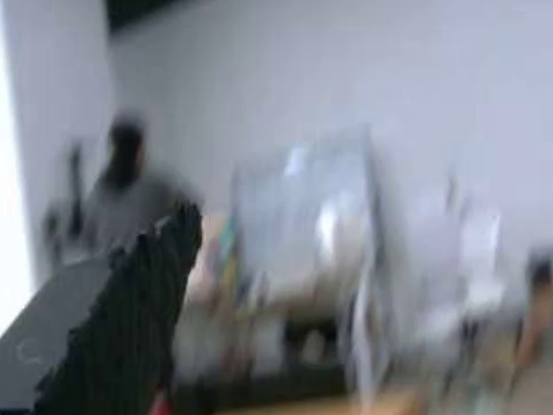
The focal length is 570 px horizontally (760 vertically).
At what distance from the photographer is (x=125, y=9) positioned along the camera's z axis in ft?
21.28

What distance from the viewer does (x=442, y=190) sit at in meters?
4.88

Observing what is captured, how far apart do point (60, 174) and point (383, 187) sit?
267.3 cm

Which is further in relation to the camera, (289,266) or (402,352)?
(402,352)

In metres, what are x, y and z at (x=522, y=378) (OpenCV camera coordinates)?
(1.681, 0.878, 3.653)

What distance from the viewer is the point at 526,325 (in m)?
4.08

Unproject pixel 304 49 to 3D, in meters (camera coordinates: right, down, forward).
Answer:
(0.293, -1.138, 5.496)

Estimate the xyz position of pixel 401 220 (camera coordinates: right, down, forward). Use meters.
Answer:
(1.153, 0.082, 5.091)

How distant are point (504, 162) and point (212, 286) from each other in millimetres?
2524

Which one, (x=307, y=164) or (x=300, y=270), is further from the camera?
(x=307, y=164)

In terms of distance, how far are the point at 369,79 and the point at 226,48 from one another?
1544 millimetres

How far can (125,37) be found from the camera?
21.450 ft

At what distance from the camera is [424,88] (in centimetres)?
492.0

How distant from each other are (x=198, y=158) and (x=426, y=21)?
101.36 inches

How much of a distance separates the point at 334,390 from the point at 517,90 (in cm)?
314.4

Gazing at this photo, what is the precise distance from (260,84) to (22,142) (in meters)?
2.08

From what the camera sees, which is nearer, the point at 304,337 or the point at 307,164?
the point at 304,337

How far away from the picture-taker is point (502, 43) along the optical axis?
14.965ft

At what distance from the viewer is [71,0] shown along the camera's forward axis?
208.02 inches

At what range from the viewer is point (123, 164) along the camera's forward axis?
340.2 centimetres

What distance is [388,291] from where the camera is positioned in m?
5.11
